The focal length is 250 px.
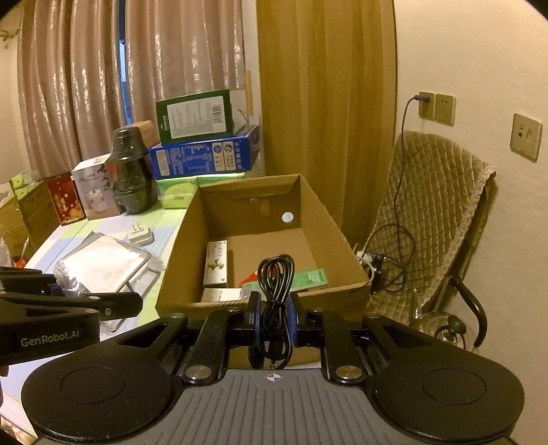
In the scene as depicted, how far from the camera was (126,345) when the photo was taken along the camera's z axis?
0.212ft

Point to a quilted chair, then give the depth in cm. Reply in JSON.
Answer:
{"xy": [438, 205], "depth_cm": 58.8}

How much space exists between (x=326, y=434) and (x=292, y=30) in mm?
894

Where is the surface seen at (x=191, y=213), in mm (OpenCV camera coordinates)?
(-137, -41, 419)

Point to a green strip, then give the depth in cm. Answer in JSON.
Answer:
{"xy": [308, 277], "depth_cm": 33.4}

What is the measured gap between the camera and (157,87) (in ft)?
4.26

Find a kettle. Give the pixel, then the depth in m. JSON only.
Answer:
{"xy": [442, 329], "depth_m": 0.448}

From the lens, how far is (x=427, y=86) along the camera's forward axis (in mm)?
585

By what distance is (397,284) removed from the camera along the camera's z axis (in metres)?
0.78

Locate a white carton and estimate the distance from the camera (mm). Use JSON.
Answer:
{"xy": [215, 261], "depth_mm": 444}

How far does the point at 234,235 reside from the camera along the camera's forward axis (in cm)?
55.6

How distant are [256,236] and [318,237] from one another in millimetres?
172

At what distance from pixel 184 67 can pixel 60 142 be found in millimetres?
1030

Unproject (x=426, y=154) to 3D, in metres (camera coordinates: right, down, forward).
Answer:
(0.446, -0.240, 0.625)

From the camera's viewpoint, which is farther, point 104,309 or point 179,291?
point 179,291

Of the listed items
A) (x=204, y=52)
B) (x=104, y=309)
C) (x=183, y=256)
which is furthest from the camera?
(x=204, y=52)

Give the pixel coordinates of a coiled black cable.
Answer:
[274, 273]

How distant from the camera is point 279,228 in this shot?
1.839ft

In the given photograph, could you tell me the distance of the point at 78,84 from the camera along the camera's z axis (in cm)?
110.0

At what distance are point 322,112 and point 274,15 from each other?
0.37 meters

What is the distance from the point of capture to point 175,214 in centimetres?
66.8

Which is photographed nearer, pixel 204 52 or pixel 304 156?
pixel 304 156
